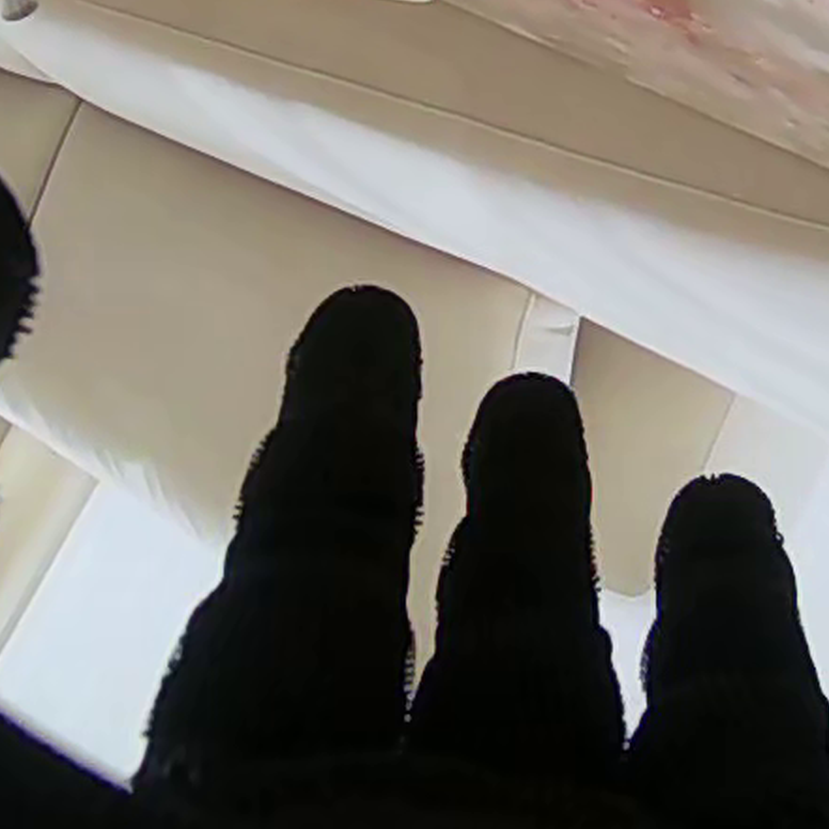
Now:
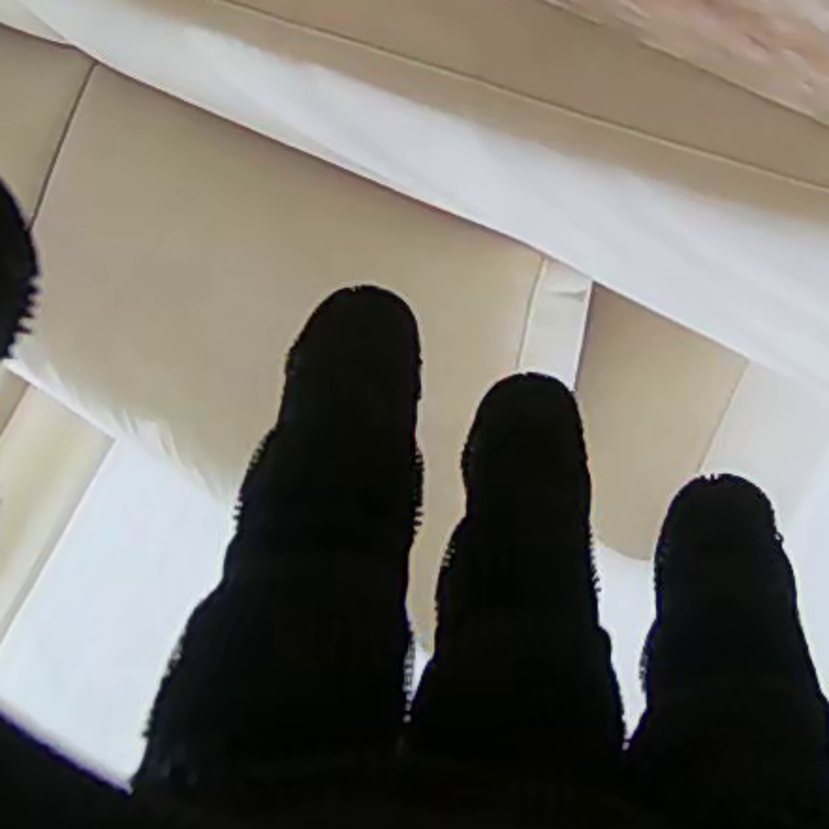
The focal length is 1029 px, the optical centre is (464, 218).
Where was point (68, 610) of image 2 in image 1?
[52, 653]
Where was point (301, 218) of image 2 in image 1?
[287, 253]
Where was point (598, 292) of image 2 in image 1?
[586, 327]
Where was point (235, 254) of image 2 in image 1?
[223, 291]
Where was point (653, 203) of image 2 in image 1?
[639, 238]
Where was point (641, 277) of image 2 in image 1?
[629, 311]
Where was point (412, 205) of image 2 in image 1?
[400, 241]
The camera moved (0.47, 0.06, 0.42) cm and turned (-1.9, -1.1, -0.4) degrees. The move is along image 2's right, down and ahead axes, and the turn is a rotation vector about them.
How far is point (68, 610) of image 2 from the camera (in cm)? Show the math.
Same point in image 1: (52, 653)
Lens distortion: small
Without the rotation = (52, 653) rotated by (1.9, 1.1, 0.4) degrees = (77, 608)
Disparity in x = 77 - 68 = 9 px, too small to triangulate
Depth ≈ 67.7 cm
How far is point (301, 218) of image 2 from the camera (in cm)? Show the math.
Same point in image 1: (287, 253)
Lens distortion: small
Without the rotation = (287, 253) rotated by (1.9, 1.1, 0.4) degrees = (307, 218)
Disparity in x = 307 - 301 = 6 px, too small to triangulate
Depth ≈ 64.7 cm
